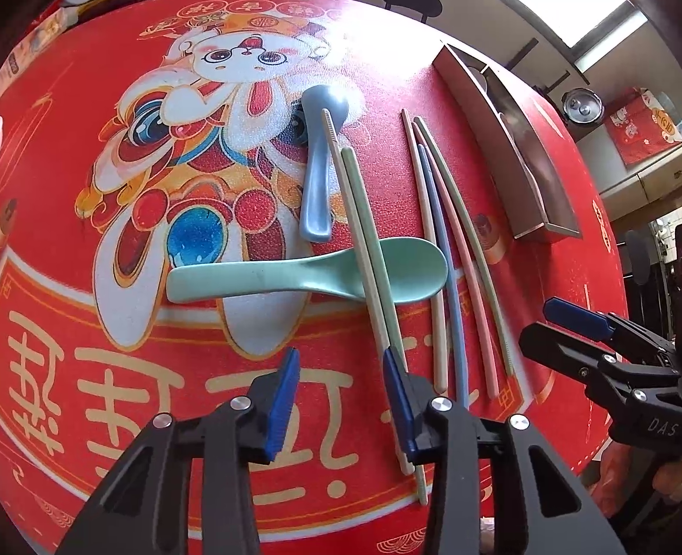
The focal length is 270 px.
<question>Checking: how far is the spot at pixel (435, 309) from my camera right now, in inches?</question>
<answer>About 6.1 inches from the camera.</answer>
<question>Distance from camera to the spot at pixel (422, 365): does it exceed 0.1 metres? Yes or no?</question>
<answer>Yes.</answer>
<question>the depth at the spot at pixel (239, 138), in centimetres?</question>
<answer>The camera is 15.2 centimetres from the spot at pixel (239, 138).</answer>
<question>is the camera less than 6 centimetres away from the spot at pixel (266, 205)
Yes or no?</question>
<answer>No.</answer>
